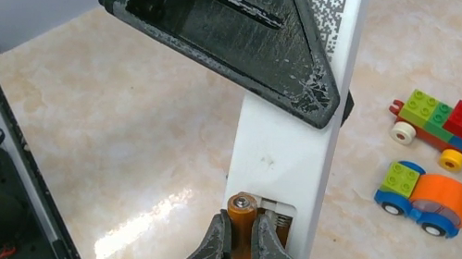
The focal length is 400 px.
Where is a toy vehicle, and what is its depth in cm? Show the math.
Position in the image: (428, 197)
Edges: (414, 220), (436, 175)
Size in the image = sqrt((436 - 414)^2 + (220 - 175)^2) = 50 px
Physical size ≈ 5.5 cm
Depth = focal length * physical size / size in the image = 400 * 5.5 / 50 = 44.0 cm
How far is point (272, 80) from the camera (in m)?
0.135
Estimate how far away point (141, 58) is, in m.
0.561
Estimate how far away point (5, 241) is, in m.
0.435
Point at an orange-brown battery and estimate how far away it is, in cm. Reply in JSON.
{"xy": [243, 206], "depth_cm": 13.7}
